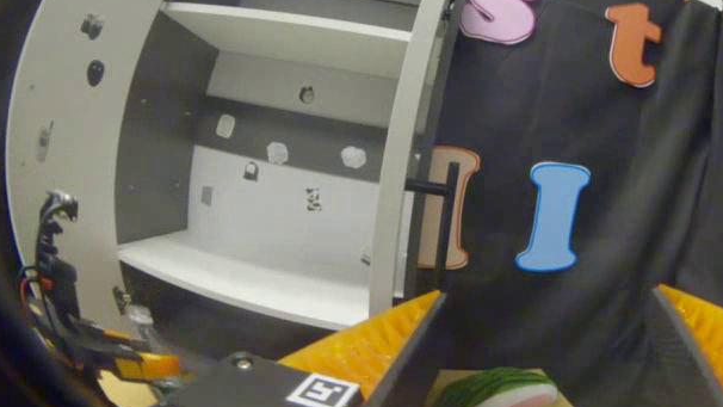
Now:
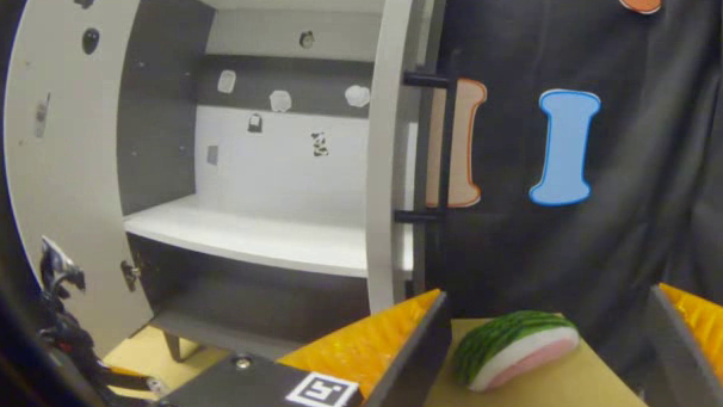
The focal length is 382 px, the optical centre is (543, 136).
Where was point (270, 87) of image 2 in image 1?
[268, 138]
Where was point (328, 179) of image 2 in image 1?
[319, 234]
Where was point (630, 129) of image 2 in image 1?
[618, 201]
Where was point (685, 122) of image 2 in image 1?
[673, 192]
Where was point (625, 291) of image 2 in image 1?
[606, 351]
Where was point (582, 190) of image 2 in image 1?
[568, 258]
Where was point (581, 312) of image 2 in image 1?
[562, 369]
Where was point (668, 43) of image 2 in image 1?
[660, 116]
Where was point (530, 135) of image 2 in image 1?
[520, 204]
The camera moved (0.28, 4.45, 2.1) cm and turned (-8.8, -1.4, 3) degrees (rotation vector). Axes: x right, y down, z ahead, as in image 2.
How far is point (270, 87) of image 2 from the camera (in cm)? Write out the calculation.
In image 1: (268, 138)
Lens distortion: too large to triangulate
Depth ≈ 57.3 cm
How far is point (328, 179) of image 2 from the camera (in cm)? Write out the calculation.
In image 1: (319, 234)
Lens distortion: too large to triangulate
Depth ≈ 65.6 cm
